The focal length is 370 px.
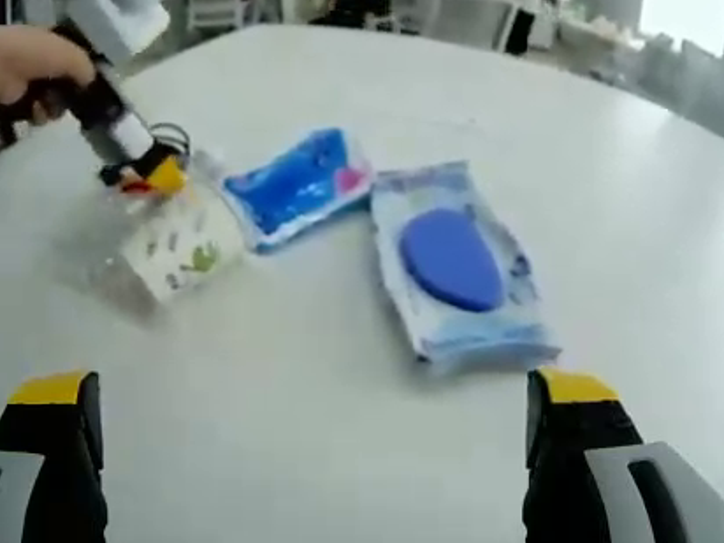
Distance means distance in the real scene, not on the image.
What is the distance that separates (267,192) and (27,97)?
0.703 feet

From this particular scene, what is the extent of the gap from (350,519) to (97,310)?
0.228 m

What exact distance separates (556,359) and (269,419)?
7.69 inches

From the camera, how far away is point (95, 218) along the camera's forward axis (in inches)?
11.80

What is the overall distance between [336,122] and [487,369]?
0.367 metres

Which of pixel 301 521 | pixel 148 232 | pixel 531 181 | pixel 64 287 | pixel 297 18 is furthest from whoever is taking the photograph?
pixel 297 18

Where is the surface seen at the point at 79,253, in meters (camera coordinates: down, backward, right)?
(-0.007, -0.266, -0.252)

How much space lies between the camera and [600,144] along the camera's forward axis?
496 millimetres

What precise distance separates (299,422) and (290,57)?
2.434 ft

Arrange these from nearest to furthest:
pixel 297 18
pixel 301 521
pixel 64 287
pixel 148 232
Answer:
pixel 301 521 → pixel 148 232 → pixel 64 287 → pixel 297 18

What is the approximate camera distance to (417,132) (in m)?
0.457

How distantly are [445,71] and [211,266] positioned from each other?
648 millimetres

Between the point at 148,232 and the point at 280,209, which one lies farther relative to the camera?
the point at 280,209

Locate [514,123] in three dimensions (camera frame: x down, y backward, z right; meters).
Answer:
(-0.215, -0.507, 0.240)

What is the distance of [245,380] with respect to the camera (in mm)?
215

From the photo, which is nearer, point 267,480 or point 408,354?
point 267,480

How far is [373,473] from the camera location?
18.3cm

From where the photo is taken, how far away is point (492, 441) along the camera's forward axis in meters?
0.198

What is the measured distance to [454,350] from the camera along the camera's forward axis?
0.706 feet

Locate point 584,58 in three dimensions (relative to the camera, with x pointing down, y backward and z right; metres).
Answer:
(-1.681, -2.392, 1.993)

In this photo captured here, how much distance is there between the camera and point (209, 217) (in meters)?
0.236

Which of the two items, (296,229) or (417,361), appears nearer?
(417,361)

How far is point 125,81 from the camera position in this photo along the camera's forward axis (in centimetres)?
58.9
